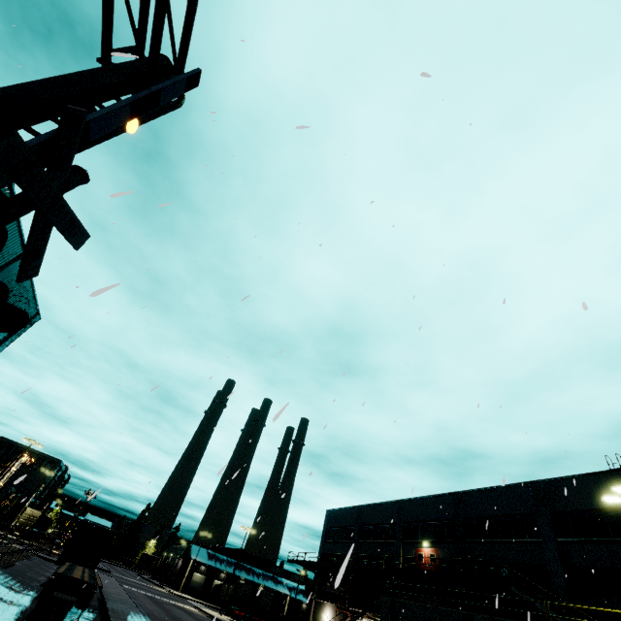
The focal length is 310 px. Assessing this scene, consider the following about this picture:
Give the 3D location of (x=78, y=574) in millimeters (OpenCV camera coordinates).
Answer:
(-11344, 12906, 15156)

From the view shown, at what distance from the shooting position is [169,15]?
4.82 meters

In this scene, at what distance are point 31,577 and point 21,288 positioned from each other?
21.4 meters

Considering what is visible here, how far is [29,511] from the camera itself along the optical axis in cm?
5594

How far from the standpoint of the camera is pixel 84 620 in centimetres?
1616

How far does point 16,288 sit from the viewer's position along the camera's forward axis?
898 inches

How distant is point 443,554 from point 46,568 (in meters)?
39.1

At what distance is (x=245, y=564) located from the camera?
73625 millimetres

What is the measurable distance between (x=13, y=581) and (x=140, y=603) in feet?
48.4

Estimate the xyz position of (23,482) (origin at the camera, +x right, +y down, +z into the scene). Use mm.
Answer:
(-71162, 42746, 77062)

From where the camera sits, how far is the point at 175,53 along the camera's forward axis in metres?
5.48

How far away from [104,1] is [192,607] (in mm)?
60973

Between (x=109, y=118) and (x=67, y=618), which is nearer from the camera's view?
(x=109, y=118)

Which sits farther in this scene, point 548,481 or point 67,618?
point 548,481

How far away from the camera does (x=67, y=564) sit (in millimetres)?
18922

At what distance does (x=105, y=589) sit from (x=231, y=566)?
180ft

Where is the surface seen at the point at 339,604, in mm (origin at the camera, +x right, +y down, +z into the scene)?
(3227, 33195, 35000)

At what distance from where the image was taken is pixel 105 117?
336cm

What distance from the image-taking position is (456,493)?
31203 mm

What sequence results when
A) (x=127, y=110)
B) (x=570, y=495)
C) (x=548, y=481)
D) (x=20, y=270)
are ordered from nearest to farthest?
(x=20, y=270), (x=127, y=110), (x=570, y=495), (x=548, y=481)

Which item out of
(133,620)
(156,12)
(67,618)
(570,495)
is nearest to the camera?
(156,12)

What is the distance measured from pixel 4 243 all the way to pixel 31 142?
3.60 ft

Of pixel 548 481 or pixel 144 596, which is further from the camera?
pixel 144 596
